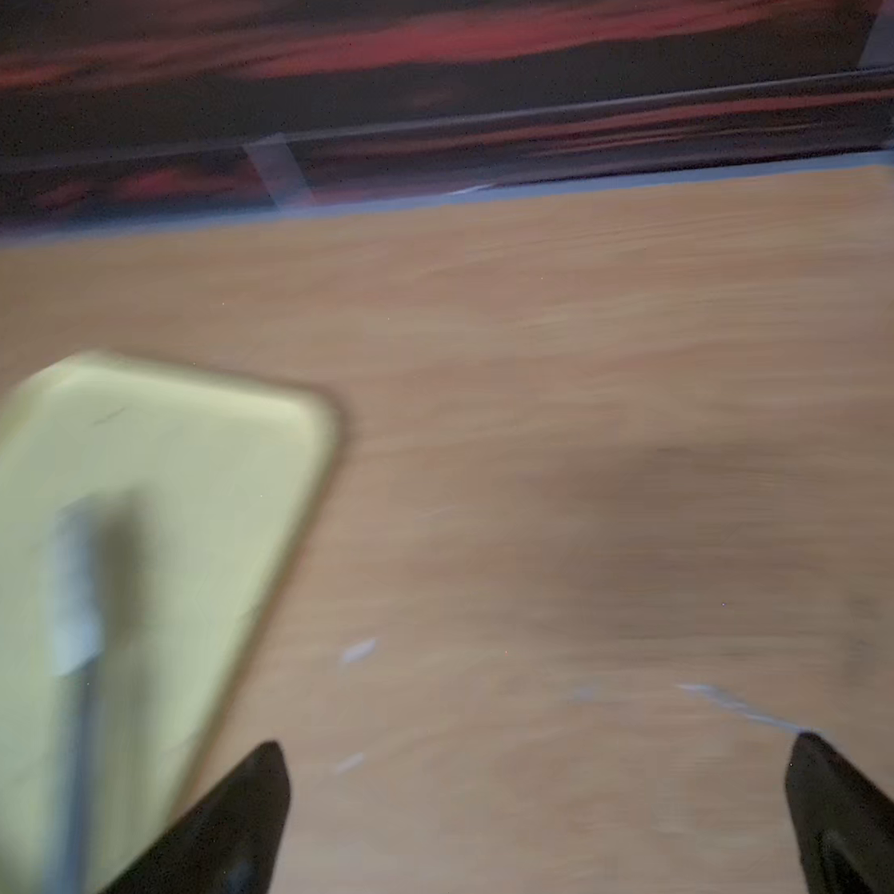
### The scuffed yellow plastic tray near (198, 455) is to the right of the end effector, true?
No

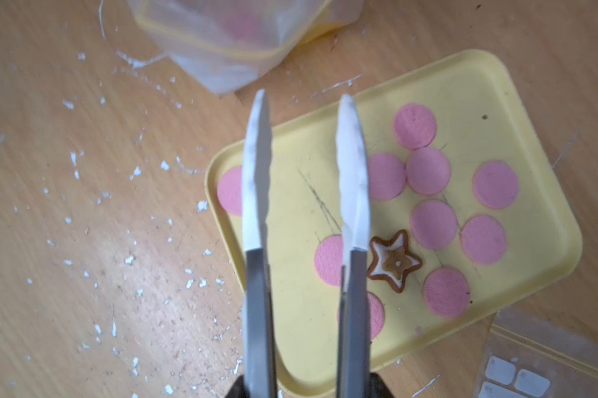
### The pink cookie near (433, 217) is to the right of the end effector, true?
Yes

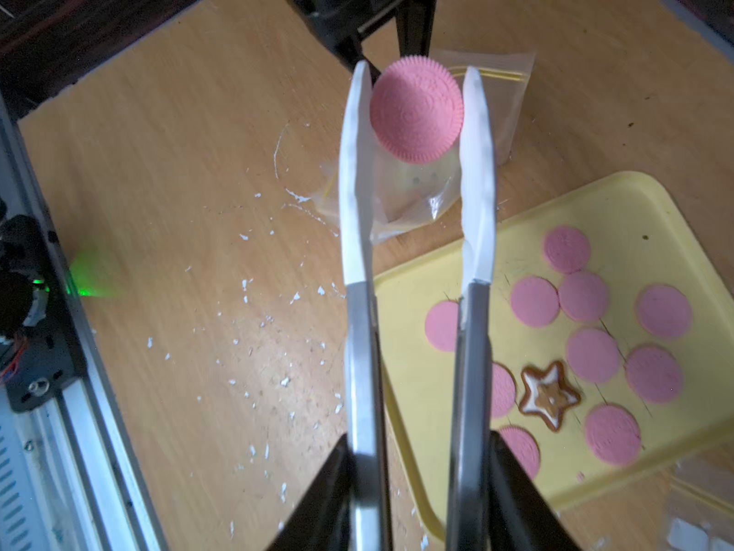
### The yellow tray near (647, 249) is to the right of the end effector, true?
Yes

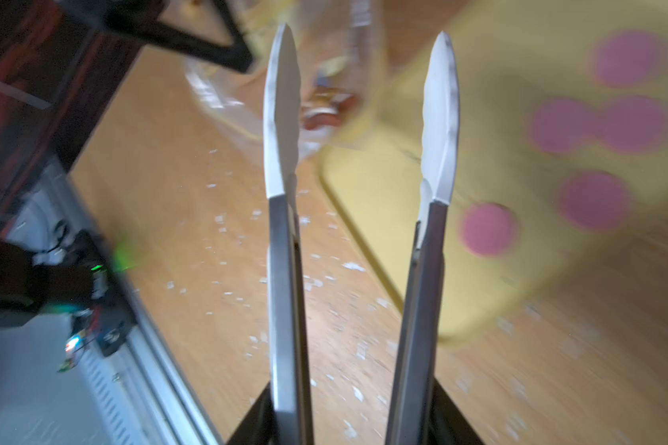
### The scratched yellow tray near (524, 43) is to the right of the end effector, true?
Yes

